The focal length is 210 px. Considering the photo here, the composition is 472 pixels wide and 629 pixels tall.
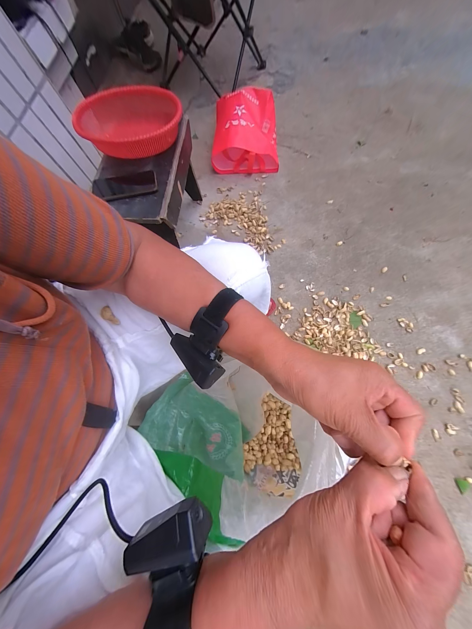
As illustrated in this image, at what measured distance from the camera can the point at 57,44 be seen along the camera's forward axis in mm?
759

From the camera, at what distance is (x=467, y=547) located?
1.758 ft

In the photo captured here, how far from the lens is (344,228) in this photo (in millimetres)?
883

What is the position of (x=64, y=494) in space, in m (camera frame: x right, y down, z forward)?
(-0.201, 0.211, 0.242)

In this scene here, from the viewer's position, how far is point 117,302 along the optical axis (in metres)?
0.290

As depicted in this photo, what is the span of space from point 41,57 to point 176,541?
1.474 m

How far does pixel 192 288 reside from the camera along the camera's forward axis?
216mm

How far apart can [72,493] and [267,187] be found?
115.7cm

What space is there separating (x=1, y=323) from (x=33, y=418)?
0.086m

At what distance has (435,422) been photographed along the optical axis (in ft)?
2.039

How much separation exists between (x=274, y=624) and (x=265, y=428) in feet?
1.441

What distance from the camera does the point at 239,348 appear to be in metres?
0.198

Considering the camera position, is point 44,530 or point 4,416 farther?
point 44,530

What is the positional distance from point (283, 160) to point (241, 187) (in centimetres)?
25.5

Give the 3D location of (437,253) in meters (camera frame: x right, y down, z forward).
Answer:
(0.804, -0.243, 0.823)

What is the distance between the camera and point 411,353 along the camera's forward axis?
69.7 cm

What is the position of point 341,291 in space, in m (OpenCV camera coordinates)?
(0.396, -0.088, 0.774)

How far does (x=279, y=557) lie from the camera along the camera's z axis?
0.133m

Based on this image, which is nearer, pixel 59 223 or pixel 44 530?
pixel 59 223

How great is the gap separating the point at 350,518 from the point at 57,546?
0.310m

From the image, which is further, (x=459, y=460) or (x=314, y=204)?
(x=314, y=204)

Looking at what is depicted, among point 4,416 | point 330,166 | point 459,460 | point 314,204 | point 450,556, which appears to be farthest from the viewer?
point 330,166

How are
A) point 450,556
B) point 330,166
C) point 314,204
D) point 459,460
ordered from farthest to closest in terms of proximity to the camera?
point 330,166, point 314,204, point 459,460, point 450,556
